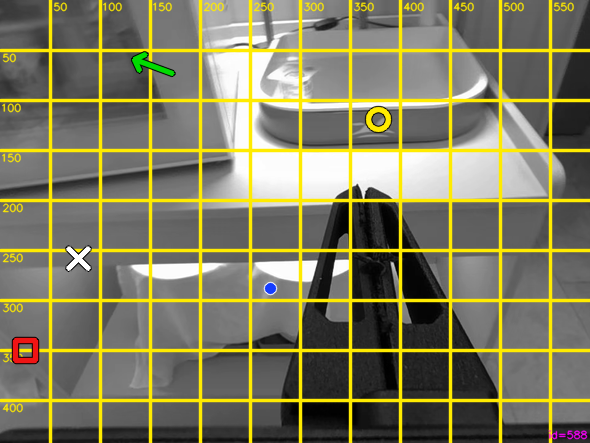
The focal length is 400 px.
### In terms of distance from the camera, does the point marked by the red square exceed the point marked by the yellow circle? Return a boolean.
True

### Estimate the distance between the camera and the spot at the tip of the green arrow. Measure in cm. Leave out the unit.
45.0

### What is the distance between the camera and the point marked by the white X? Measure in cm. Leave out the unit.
56.0

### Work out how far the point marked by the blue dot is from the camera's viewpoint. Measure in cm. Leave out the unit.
73.0

